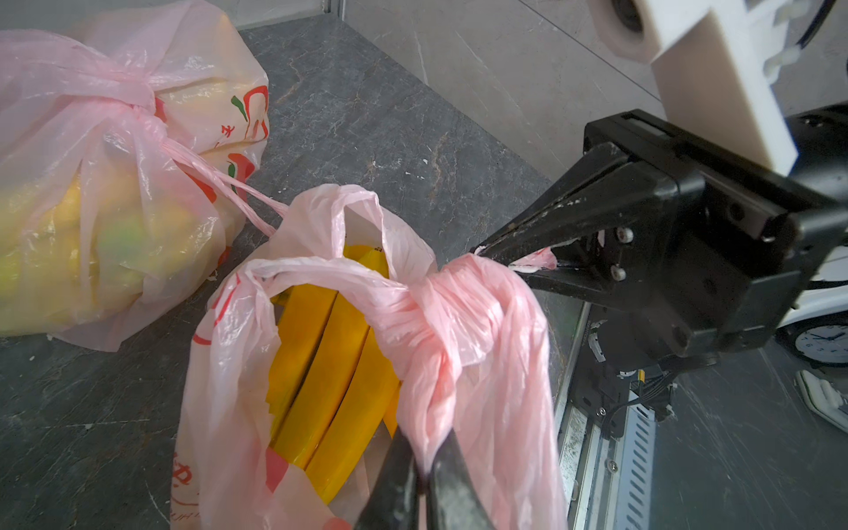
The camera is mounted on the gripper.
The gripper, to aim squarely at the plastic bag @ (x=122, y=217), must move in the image up.
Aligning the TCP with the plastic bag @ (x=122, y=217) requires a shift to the left.
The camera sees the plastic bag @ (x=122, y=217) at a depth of 0.199 meters.
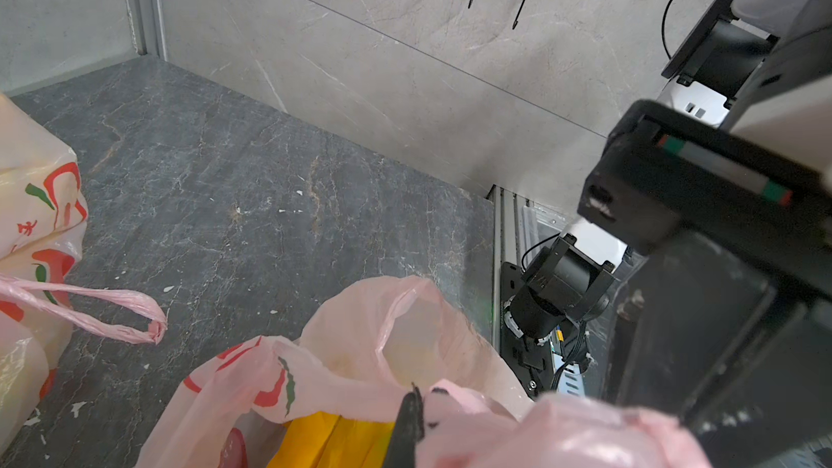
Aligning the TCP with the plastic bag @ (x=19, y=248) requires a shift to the left.
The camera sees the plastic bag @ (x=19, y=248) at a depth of 0.236 meters.
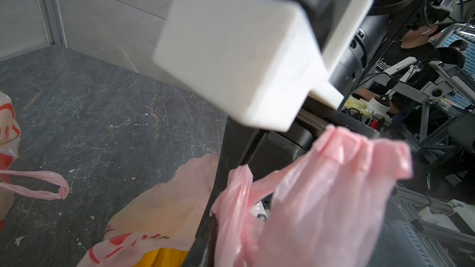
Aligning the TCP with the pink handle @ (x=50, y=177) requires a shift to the left.
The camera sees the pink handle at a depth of 0.315 meters.
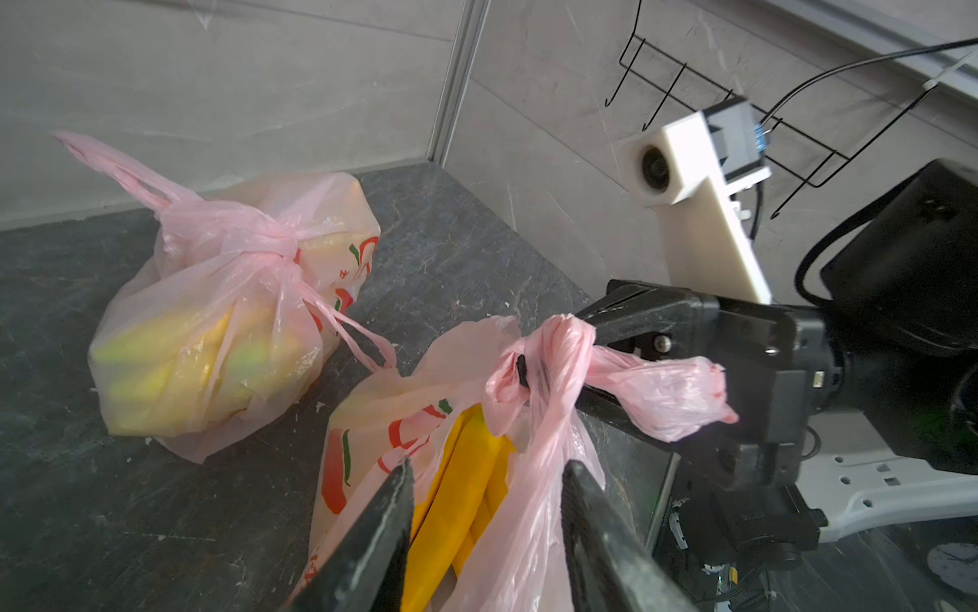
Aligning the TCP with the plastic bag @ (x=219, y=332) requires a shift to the left.
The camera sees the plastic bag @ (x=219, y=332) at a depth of 0.269 meters.
